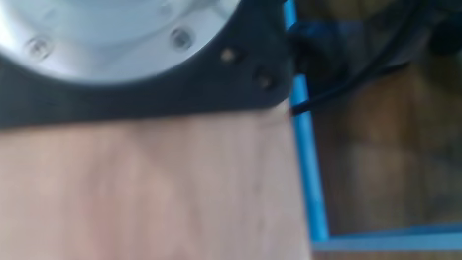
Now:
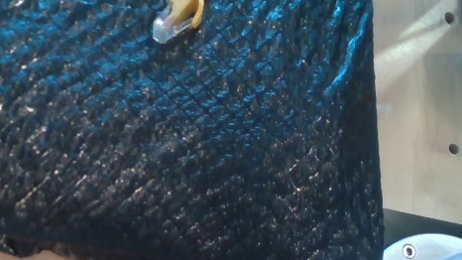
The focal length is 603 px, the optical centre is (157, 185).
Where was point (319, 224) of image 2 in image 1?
out of view
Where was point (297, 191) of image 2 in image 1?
out of view
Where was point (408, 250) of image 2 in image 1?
out of view
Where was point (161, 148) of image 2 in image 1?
out of view
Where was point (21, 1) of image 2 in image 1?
out of view
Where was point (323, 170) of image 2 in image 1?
out of view
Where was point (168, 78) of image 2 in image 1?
out of view
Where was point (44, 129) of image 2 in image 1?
out of view
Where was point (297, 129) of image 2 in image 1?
out of view
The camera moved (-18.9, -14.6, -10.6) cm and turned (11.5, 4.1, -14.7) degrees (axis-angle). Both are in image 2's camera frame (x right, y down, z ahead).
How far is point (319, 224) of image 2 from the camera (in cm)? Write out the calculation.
In image 1: out of view, so can't triangulate
Depth by eye: about 25.8 cm
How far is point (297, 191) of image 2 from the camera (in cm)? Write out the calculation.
In image 1: out of view, so can't triangulate
Depth by eye: about 25.8 cm
